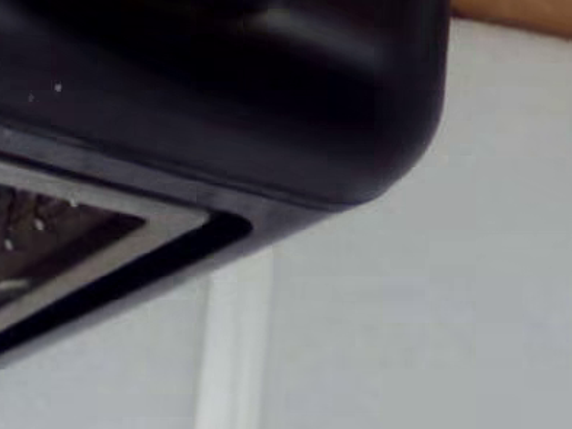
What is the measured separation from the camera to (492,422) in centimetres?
65.7

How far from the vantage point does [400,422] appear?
649 mm

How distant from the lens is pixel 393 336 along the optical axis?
0.665 m

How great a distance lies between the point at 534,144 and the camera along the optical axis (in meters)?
0.728

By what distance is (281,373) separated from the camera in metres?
0.645

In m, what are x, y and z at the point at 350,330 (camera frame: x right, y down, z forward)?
(0.037, 0.071, 0.662)

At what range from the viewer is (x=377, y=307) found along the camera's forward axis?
26.35 inches

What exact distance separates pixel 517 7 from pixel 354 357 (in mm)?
272

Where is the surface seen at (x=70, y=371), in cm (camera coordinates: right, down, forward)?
(-11.6, 8.5, 61.9)

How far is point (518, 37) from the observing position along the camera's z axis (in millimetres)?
756

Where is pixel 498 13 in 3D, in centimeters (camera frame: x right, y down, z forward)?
(14.8, -14.2, 75.0)

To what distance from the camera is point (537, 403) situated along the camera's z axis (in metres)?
0.665

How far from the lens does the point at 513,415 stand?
0.661m
